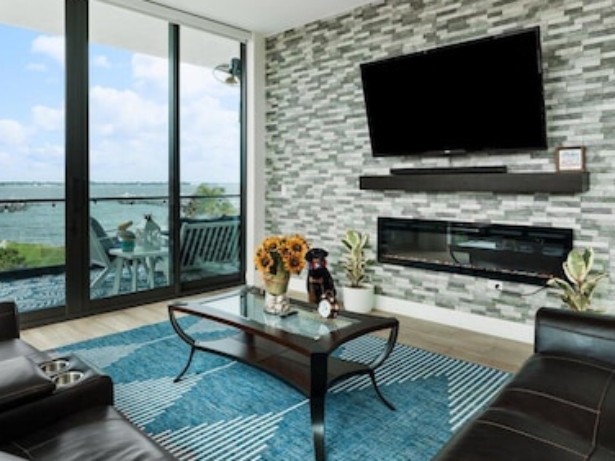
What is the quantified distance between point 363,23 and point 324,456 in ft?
12.1

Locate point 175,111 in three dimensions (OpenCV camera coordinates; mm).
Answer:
(-1307, -1181, 4401)

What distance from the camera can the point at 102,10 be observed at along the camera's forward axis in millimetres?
3891

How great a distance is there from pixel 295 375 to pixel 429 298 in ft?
6.48

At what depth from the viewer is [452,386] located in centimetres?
277

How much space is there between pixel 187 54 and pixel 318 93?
4.74ft

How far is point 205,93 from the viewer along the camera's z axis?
15.6ft

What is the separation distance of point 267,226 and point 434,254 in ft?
6.59

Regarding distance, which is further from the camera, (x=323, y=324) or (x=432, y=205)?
(x=432, y=205)

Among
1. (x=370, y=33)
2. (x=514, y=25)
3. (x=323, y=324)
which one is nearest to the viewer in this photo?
(x=323, y=324)

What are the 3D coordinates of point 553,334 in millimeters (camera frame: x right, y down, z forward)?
(1036, 427, 2083)

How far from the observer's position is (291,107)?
4941 millimetres

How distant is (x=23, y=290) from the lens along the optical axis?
165 inches

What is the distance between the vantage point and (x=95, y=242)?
4271 millimetres

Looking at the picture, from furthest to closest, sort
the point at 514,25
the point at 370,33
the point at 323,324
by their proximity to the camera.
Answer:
the point at 370,33 > the point at 514,25 > the point at 323,324

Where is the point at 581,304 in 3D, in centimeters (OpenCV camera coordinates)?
(171, 45, 308)

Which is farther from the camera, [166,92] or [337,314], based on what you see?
[166,92]

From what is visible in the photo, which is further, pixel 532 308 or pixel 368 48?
pixel 368 48

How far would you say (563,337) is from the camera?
2.06 metres

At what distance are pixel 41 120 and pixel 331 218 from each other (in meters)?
2.78

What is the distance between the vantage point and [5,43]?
11.9 ft

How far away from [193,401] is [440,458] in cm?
154

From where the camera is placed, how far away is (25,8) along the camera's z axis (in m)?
3.70
